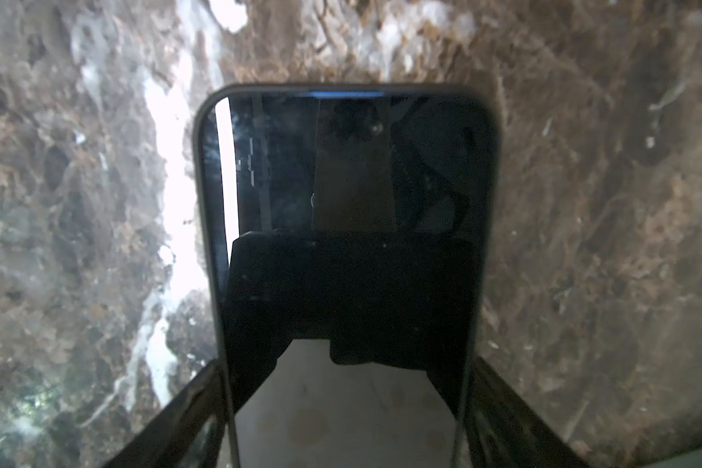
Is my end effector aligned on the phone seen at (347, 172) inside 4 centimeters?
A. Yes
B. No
B.
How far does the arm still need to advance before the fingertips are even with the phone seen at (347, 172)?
16 millimeters.
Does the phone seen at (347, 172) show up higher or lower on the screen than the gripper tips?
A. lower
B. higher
B.
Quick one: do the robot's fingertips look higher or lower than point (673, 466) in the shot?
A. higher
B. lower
A.
